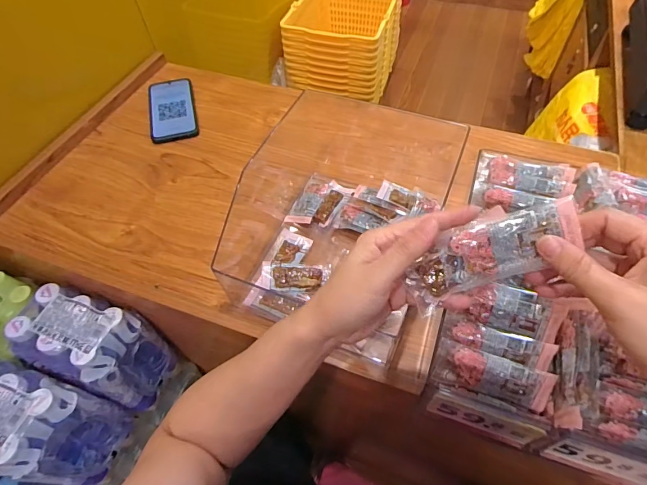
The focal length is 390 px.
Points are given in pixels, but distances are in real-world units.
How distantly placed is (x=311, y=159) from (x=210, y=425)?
1.423 feet

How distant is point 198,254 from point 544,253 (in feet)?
1.46

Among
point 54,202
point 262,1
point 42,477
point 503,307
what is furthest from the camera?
point 262,1

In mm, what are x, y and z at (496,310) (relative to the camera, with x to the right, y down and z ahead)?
(146, 58, 328)

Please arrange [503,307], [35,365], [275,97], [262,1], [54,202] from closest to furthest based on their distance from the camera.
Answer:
1. [503,307]
2. [35,365]
3. [54,202]
4. [275,97]
5. [262,1]

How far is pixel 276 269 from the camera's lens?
1.643ft

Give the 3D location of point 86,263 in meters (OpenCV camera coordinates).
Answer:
(-0.320, 0.029, 0.544)

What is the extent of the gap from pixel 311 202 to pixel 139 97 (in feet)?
1.43

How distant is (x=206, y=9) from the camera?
4.786ft

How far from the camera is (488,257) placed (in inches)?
10.67

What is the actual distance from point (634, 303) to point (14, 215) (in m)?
0.76

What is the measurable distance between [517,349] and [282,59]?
1.23 m

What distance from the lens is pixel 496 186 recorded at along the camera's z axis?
38.9 cm

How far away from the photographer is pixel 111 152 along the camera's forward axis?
680 mm

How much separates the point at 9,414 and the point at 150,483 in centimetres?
28.7

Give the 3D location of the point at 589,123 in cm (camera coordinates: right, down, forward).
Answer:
(56.2, -24.9, 82.4)

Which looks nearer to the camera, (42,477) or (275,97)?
(42,477)

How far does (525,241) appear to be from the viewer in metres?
0.26

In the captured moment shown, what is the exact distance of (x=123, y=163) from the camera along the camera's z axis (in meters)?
0.66

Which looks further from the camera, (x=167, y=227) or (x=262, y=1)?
(x=262, y=1)

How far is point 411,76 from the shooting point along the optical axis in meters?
2.07

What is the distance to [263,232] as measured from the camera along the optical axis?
55.4 centimetres

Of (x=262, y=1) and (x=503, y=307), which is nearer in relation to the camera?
(x=503, y=307)
